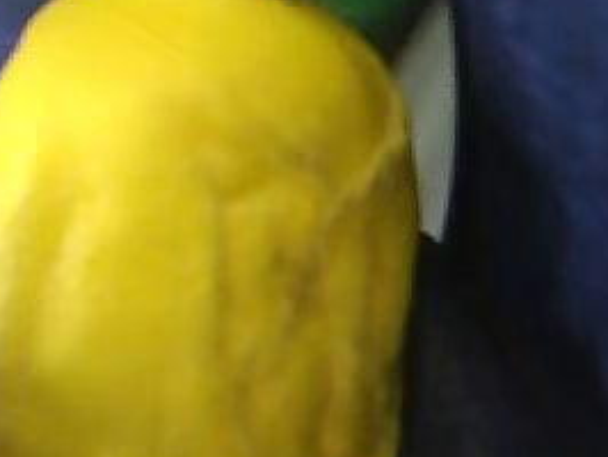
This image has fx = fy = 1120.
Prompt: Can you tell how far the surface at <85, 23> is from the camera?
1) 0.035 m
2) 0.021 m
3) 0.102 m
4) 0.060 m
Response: 3

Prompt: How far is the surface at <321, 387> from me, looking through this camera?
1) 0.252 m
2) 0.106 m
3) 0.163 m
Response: 2

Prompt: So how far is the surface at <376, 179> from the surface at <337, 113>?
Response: 0.007 m

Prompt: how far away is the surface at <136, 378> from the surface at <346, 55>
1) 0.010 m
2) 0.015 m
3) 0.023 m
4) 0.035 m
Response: 4

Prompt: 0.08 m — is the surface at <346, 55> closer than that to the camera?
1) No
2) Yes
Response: 1

